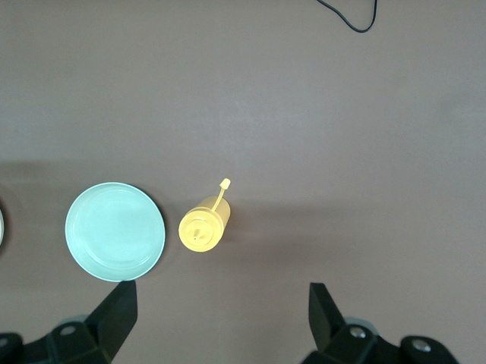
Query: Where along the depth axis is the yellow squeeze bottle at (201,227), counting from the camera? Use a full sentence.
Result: Seen from the camera, the yellow squeeze bottle at (201,227) lies at a depth of 41.4 cm.
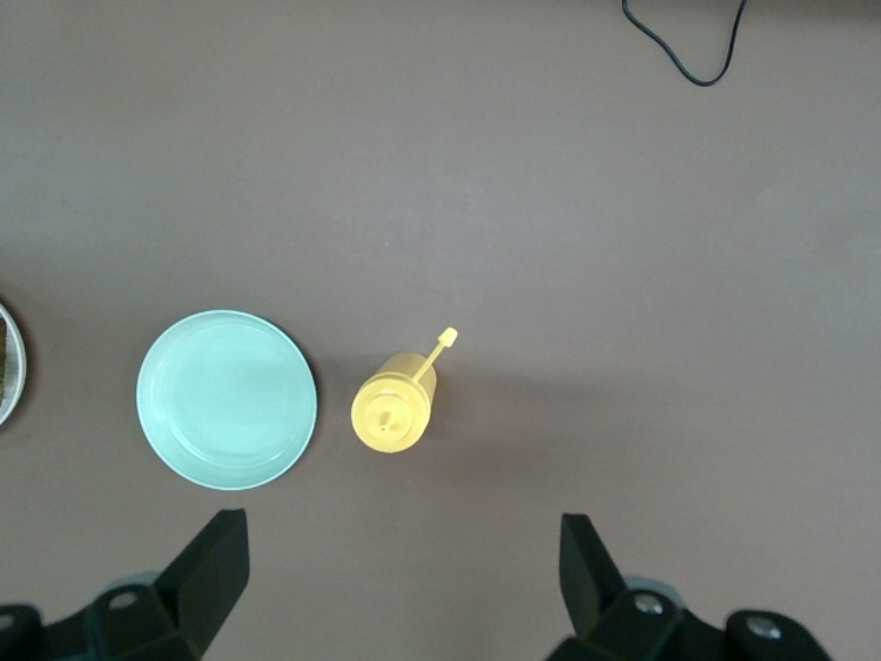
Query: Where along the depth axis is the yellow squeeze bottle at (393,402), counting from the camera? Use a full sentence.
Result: Seen from the camera, the yellow squeeze bottle at (393,402) lies at a depth of 41.9 cm.
